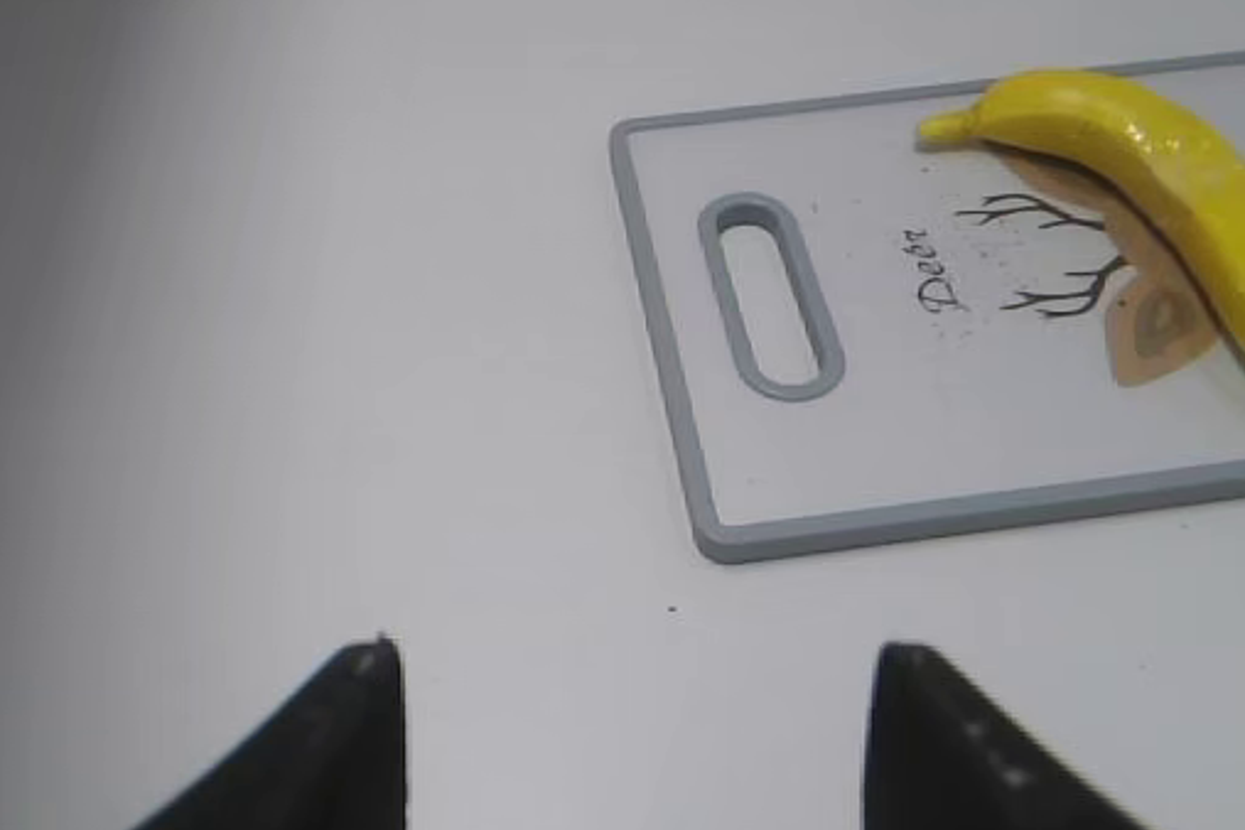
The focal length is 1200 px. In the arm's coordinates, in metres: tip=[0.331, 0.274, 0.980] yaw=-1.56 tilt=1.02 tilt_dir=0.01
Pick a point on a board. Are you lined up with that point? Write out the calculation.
Board: pixel (678, 325)
Spot straight below the gripper: below the picture
Error right in the picture ≈ 0.021 m
Error up in the picture ≈ 0.260 m
Picture right, in the arm's axes = (cos(yaw), sin(yaw)) = (cos(-1.56), sin(-1.56)) = (0.011, -1.000)
Picture up, in the arm's axes = (-sin(yaw), cos(yaw)) = (1.000, 0.011)
Move = error right * picture right + error up * picture up = 0.021 * (0.011, -1.000) + 0.260 * (1.000, 0.011) = (0.260, -0.018) m
New position = tip + move = (0.331, 0.274) + (0.260, -0.018) = (0.591, 0.256) m
Distance to move = sqrt(0.260^2 + (-0.018)^2) = 0.261 m
Lined up (within 0.02 m)? 0.261 >= 0.02, so no
